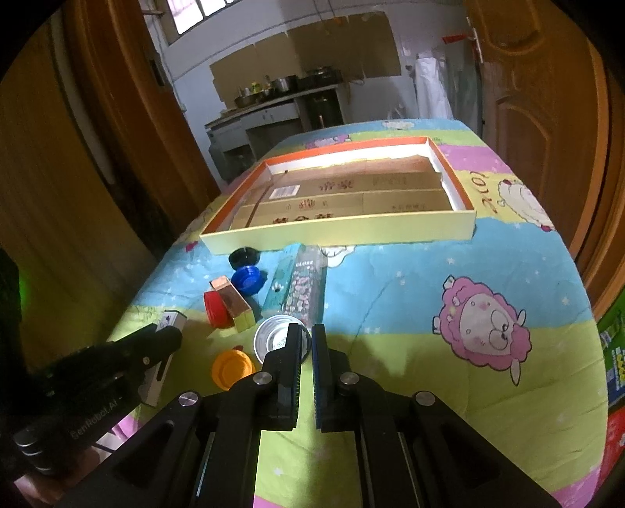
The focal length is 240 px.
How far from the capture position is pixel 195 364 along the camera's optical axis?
181 mm

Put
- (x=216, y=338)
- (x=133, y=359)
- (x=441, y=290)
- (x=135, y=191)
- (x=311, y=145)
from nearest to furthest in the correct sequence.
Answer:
(x=133, y=359), (x=441, y=290), (x=216, y=338), (x=135, y=191), (x=311, y=145)

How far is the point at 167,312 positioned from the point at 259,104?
1887 mm

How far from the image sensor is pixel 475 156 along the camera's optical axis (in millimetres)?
307

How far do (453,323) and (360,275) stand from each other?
87 millimetres

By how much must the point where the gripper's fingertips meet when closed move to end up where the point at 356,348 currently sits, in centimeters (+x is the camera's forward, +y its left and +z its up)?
(2.7, -3.2, -1.8)

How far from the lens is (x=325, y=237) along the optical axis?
9.07 inches

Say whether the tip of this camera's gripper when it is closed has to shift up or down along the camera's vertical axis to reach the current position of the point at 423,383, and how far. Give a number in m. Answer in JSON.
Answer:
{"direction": "down", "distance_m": 0.035}

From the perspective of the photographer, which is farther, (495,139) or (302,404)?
(495,139)

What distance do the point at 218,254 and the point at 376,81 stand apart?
2.154 m

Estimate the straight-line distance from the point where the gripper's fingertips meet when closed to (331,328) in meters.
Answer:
0.047

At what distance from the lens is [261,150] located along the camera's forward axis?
1.944 meters

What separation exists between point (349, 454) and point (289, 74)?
2478mm

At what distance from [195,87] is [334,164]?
8.893 ft

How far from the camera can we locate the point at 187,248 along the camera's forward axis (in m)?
0.327

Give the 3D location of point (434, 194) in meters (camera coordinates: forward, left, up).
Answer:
(0.247, -0.149, 0.087)

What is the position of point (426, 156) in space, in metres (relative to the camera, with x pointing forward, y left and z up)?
(0.320, -0.188, 0.176)

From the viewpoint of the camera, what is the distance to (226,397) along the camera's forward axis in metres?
0.062

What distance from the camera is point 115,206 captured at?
264 mm

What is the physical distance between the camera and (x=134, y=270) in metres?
0.301

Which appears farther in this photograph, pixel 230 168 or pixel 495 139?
pixel 230 168

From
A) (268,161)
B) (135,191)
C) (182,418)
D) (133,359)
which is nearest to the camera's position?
(182,418)

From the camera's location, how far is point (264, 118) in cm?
161.8

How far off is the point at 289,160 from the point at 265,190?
0.315ft

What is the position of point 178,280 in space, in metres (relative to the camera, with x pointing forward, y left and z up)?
(0.275, 0.164, -0.016)

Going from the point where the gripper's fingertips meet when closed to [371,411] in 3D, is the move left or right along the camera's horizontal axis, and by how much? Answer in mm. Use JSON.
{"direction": "right", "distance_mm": 17}
